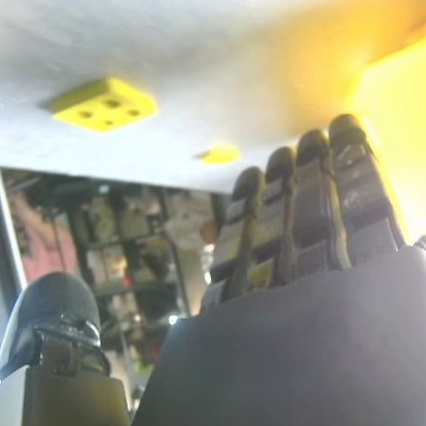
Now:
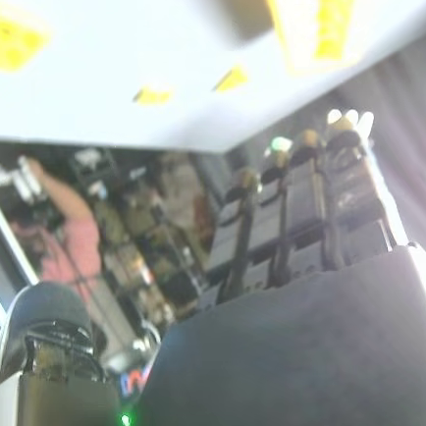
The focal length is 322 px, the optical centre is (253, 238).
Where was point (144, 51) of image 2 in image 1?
[237, 123]
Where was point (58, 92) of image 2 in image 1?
[137, 140]
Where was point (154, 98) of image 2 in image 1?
[217, 153]
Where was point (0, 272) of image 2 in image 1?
out of view
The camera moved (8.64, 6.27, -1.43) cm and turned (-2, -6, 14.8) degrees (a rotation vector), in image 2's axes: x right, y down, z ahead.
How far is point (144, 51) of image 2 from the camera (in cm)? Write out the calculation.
Same point in image 1: (237, 123)
Lens distortion: small
Corrected for the turn = (237, 123) rotated by (2, 6, -14.8) degrees = (240, 114)
Shift in x = 240 − 144 = 96 px
Pixels from centre = 240 − 253 = -13 px
Depth = (focal length × move right − pixels from centre × move ahead) ÷ shift = (322 × 8.64 − (-13) × (-1.43)) ÷ 96 = (2782.08 − 18.59) ÷ 96 = 2763.49 ÷ 96 = 28.8 cm
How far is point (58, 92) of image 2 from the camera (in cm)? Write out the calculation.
Same point in image 1: (137, 140)
Lens distortion: small
Corrected for the turn = (137, 140) rotated by (2, 6, -14.8) degrees = (151, 159)
Shift in x = 151 − 58 = 93 px
Pixels from centre = 151 − 253 = -102 px
Depth = (focal length × move right − pixels from centre × move ahead) ÷ shift = (322 × 8.64 − (-102) × (-1.43)) ÷ 93 = (2782.08 − 145.86) ÷ 93 = 2636.22 ÷ 93 = 28.3 cm
